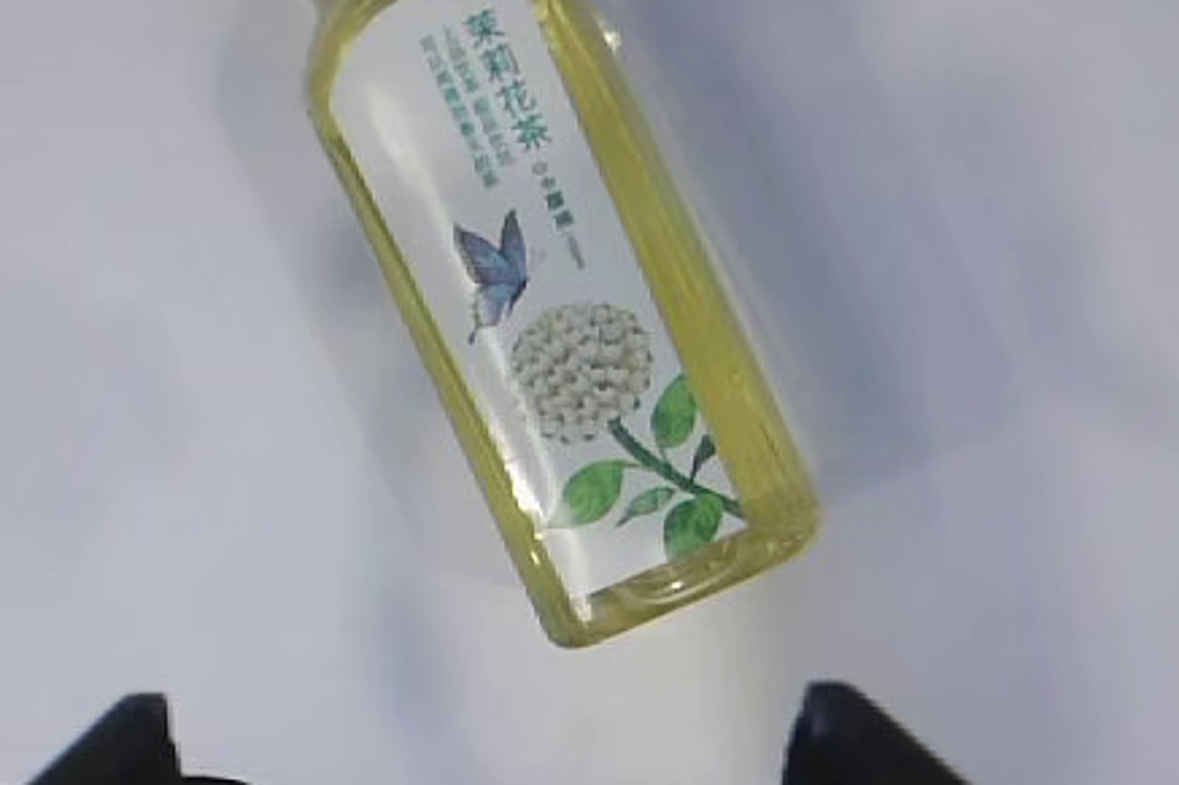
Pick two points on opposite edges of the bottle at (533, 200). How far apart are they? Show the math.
Real span ≈ 5.7 cm
Edges: (383, 269), (655, 145)
Span in the image = √((655 - 383)² + (269 - 145)²) = 299 px
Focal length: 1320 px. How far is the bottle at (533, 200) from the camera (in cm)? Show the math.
Depth = focal length · real span / span in the image = 1320 · 5.7 / 299 = 25.2 cm
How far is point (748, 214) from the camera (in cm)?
29.9
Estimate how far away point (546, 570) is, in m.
0.251
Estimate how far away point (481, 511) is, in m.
0.313
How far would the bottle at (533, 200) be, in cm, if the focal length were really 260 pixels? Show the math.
Depth = focal length · real span / span in the image = 260 · 5.7 / 299 = 5.0 cm
